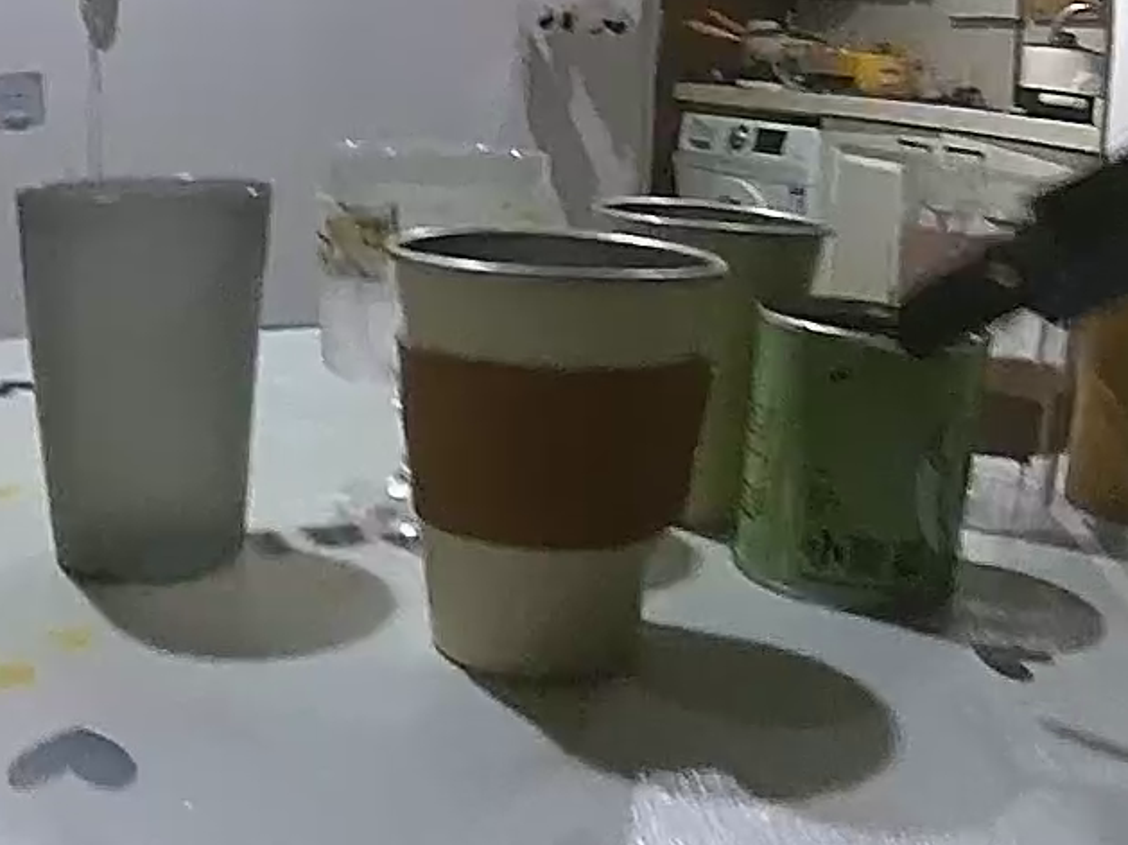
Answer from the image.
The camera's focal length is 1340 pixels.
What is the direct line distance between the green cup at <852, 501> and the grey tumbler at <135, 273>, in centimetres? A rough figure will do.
Roughly 21cm in a straight line.
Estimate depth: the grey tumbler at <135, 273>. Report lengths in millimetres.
Around 350mm.
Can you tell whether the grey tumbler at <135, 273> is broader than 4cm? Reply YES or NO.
YES
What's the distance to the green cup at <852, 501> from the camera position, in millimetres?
379mm or so.
